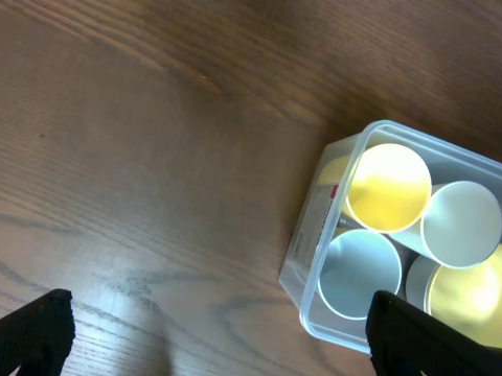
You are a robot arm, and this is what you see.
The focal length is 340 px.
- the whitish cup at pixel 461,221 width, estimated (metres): 0.081
